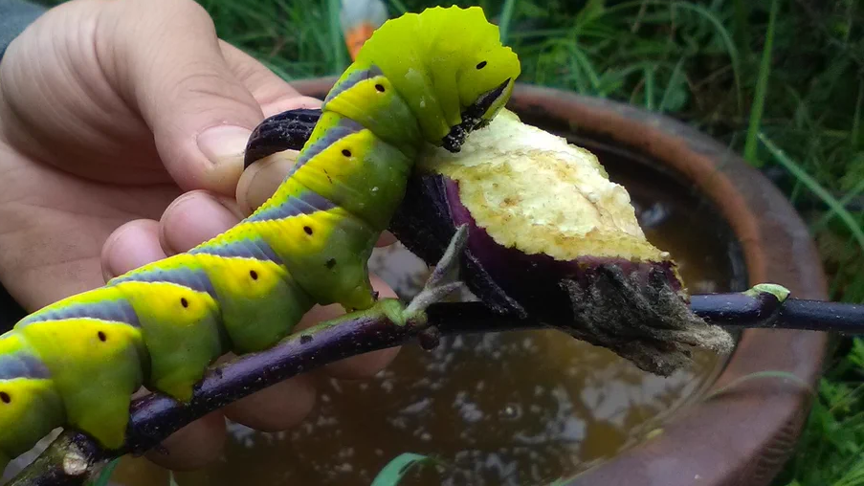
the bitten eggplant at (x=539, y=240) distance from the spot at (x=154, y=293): 65 millimetres
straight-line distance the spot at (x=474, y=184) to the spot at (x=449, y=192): 5 millimetres
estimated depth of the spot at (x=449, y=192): 210 millimetres
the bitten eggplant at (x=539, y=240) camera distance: 197 millimetres
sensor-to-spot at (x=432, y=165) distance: 219 millimetres
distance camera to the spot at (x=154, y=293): 208 millimetres
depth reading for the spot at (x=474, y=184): 210 millimetres
